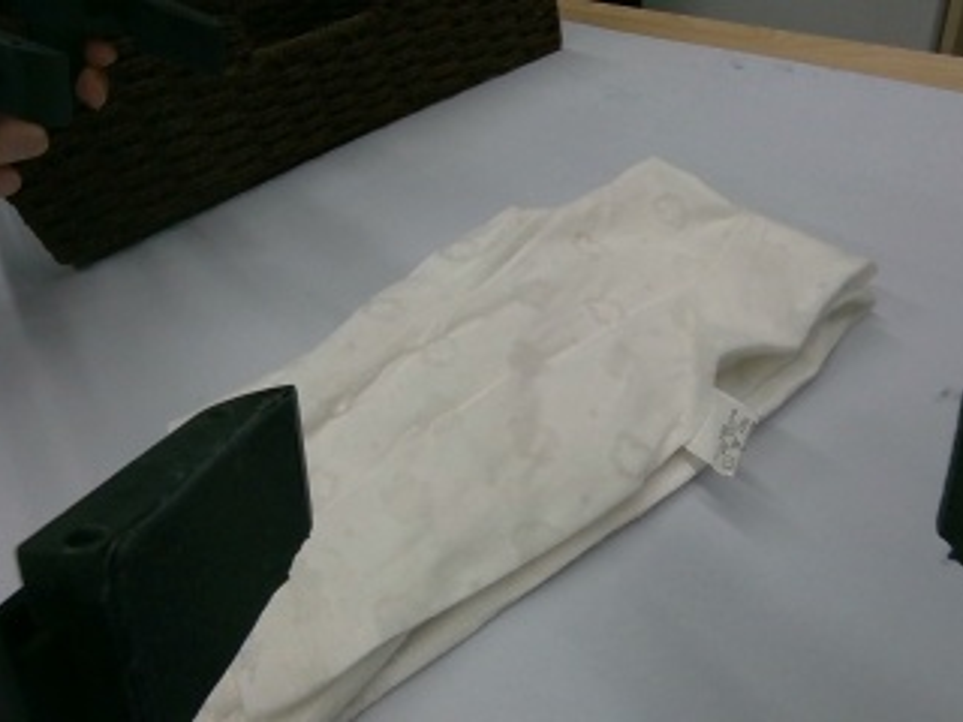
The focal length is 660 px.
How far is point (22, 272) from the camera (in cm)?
38.7
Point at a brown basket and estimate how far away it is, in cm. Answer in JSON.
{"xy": [347, 64], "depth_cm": 41.7}
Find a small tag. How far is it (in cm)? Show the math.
Location: (720, 440)
Edge pixels: (710, 461), (739, 402)
Apparent span = sqrt((739 - 710)^2 + (461 - 402)^2) = 66 px
Real span: about 2.0 cm
Distance from the camera = focal length * real span / apparent span = 660 * 2.0 / 66 = 20.0 cm
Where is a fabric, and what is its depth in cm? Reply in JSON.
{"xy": [513, 392], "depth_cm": 21.9}
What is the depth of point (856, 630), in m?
0.164
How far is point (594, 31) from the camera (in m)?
0.531
